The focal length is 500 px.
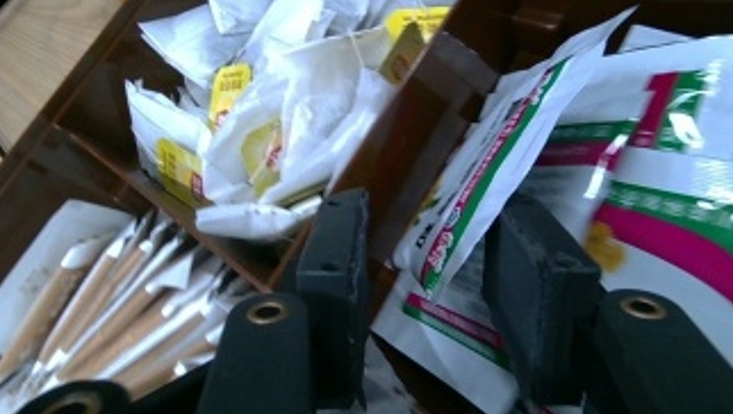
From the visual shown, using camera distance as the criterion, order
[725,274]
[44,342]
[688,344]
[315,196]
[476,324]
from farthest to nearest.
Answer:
[44,342], [315,196], [476,324], [725,274], [688,344]

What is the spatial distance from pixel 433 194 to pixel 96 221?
0.432ft

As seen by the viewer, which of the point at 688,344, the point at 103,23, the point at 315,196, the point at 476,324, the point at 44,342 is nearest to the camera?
the point at 688,344

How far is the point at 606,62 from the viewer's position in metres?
0.134

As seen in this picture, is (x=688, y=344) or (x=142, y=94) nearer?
(x=688, y=344)

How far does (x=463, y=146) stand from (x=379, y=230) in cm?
4.0

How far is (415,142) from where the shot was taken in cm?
15.0

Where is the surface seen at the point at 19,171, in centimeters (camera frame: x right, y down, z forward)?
(-12.9, -1.3, 18.7)

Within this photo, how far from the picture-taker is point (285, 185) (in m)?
0.147

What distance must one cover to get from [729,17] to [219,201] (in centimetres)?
14.9

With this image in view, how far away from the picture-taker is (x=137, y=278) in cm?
16.8

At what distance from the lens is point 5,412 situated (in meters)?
0.171

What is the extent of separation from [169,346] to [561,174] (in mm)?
113

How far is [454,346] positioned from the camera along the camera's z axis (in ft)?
0.412

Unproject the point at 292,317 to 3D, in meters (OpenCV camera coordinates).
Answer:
(-0.010, 0.015, 0.068)

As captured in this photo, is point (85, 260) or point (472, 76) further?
point (85, 260)

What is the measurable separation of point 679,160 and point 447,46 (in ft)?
0.228

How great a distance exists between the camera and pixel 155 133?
0.183m

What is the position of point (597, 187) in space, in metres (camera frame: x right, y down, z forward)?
(0.053, -0.004, 0.111)

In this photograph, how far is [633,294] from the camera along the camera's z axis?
70 millimetres

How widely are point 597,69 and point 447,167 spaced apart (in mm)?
54

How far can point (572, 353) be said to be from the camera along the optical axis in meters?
0.072

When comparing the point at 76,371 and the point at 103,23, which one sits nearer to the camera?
the point at 76,371
